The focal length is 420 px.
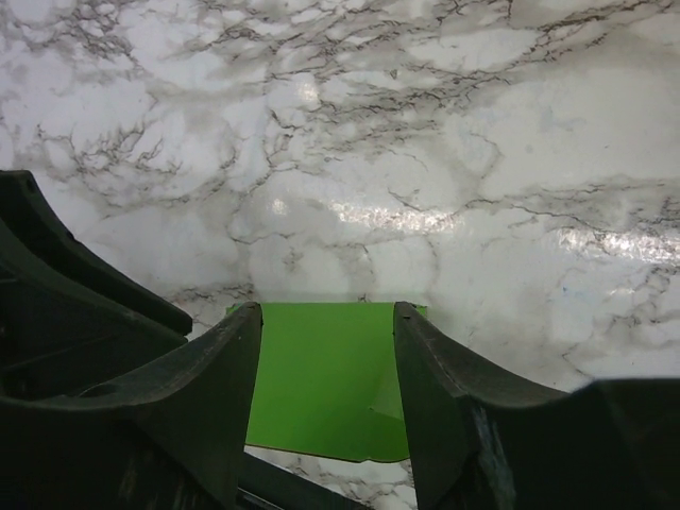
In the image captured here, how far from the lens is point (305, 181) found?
0.955ft

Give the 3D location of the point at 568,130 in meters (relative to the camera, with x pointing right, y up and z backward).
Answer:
(0.125, 0.070, -0.229)

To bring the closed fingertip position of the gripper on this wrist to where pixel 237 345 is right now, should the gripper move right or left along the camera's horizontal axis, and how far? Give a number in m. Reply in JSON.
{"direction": "left", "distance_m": 0.022}

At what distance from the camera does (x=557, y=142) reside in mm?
231

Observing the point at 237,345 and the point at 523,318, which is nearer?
the point at 237,345

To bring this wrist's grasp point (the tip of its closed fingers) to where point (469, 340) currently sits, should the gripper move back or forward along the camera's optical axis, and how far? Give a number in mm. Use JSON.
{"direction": "forward", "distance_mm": 93}

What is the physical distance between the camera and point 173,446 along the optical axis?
0.070 metres

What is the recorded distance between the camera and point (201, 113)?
33.1cm

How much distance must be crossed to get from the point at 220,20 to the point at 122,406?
0.349 m

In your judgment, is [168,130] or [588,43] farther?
[168,130]

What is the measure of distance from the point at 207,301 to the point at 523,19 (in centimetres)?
28.1

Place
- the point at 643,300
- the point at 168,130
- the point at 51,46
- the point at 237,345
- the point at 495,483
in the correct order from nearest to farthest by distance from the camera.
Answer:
the point at 495,483 → the point at 237,345 → the point at 643,300 → the point at 168,130 → the point at 51,46

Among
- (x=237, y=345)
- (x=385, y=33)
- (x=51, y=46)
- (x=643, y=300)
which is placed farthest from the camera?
(x=51, y=46)

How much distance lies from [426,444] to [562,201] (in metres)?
0.188

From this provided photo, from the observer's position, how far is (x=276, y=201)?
299 mm

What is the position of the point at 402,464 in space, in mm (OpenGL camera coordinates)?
(36, -126, -251)

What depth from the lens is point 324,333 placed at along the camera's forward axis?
0.238 meters

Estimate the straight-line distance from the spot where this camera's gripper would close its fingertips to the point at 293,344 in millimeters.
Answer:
99

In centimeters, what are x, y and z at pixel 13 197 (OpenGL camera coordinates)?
(-16.0, 2.9, -20.0)

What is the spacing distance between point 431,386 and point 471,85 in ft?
0.729

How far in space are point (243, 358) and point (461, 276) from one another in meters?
0.162

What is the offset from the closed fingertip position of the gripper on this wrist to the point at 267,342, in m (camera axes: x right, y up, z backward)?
(-0.039, -0.031, -0.098)

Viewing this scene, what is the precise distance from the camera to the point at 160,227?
34.0 centimetres

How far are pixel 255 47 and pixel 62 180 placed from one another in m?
0.232

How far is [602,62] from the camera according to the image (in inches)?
8.86

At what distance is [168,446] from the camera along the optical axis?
0.223 feet

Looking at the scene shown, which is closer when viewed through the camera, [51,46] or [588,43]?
[588,43]
